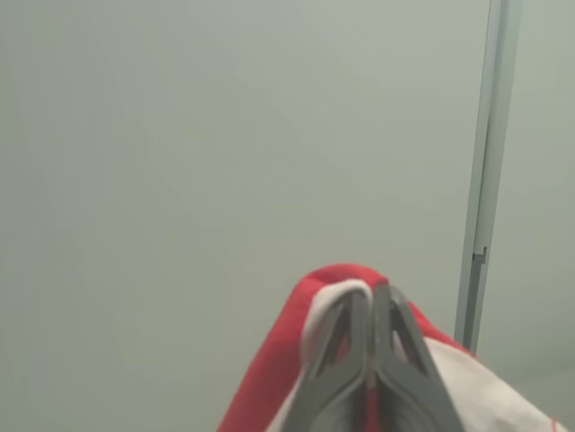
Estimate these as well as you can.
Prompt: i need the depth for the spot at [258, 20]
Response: 27.0 inches

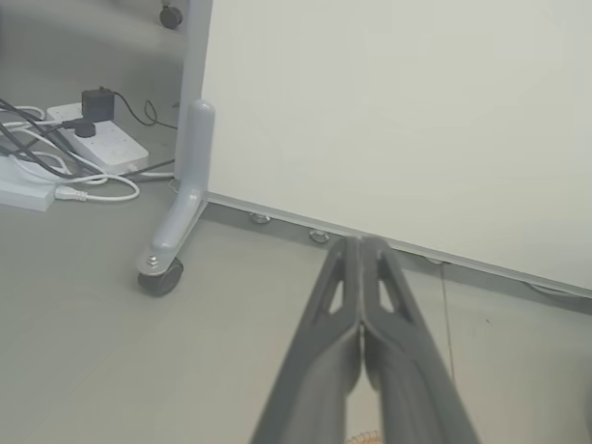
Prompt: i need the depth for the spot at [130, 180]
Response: 37.4 inches

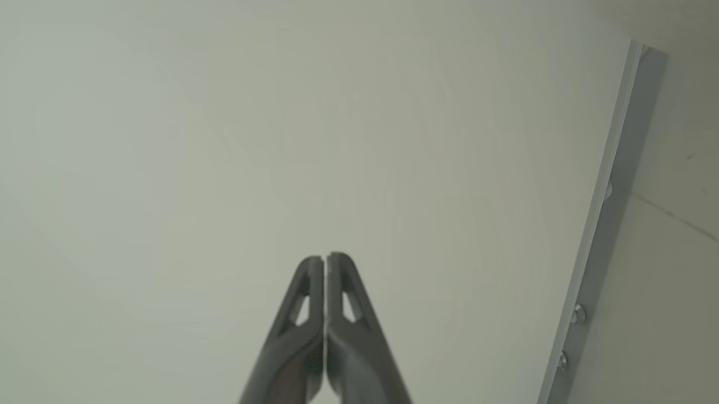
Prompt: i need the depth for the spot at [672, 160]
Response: 25.9 inches

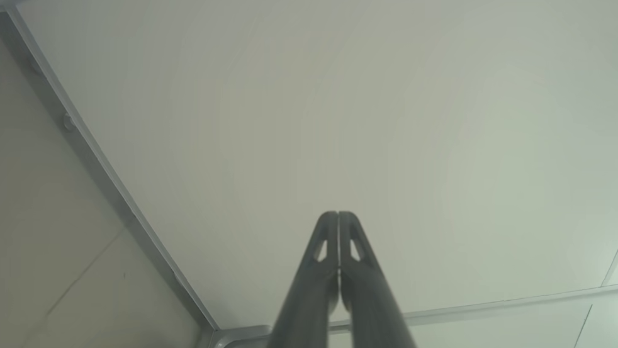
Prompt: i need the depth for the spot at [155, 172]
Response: 26.6 inches

